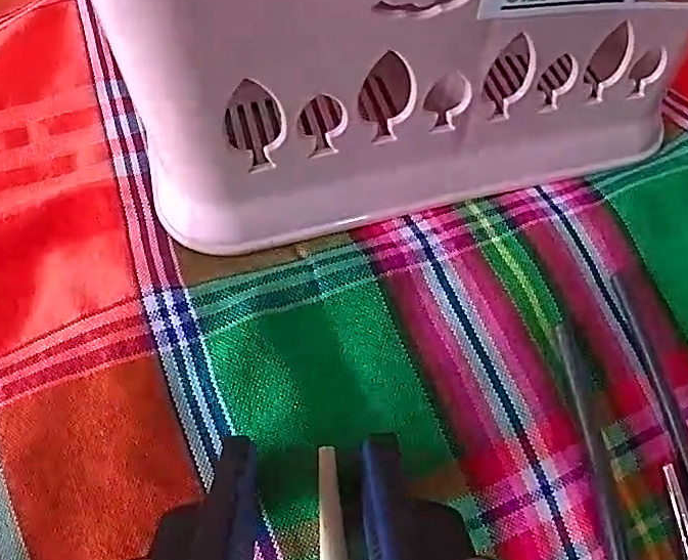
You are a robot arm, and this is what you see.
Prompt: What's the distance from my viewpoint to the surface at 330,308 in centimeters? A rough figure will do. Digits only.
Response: 14

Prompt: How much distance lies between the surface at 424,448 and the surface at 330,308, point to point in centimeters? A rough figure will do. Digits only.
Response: 4

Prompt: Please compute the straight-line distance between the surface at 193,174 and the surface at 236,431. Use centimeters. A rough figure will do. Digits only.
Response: 6

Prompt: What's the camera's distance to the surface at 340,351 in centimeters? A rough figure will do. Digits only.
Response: 14

